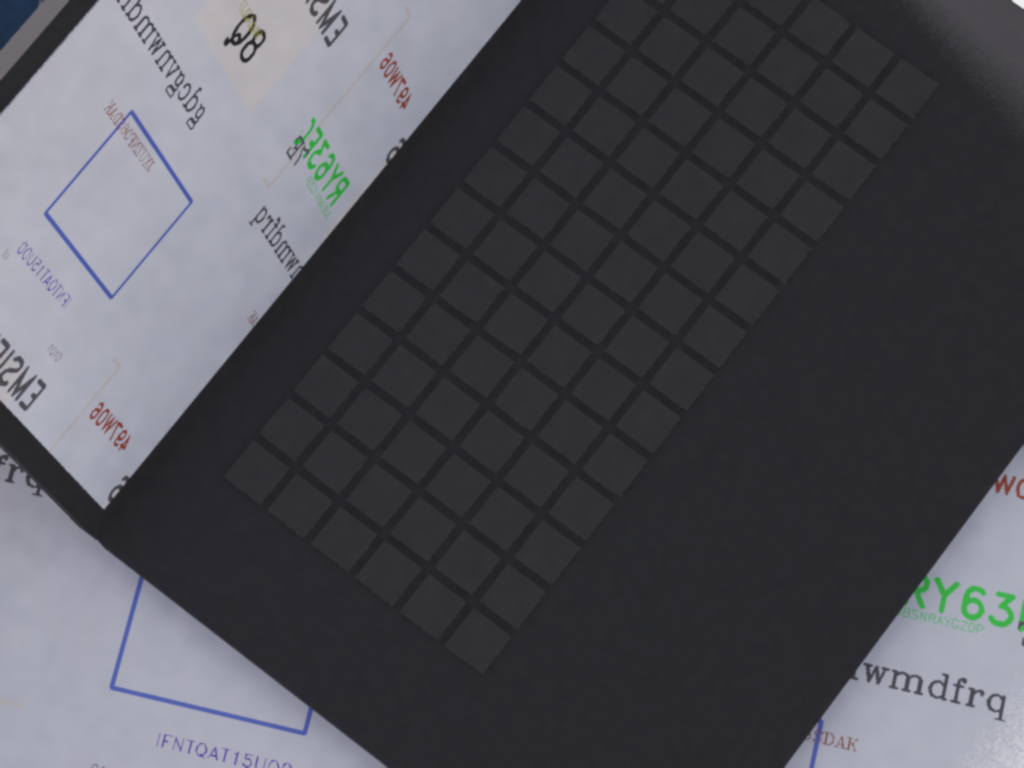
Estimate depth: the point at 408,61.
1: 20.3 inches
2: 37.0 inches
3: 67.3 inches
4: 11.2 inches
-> 2
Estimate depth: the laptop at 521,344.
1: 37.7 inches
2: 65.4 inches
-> 1
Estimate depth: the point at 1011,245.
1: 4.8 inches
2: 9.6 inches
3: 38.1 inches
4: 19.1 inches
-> 3
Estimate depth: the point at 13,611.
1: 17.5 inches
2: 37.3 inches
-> 2
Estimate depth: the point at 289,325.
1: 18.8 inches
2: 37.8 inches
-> 2
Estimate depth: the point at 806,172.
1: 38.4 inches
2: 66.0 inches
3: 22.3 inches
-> 1
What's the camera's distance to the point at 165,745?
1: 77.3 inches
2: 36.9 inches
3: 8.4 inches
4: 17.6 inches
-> 2
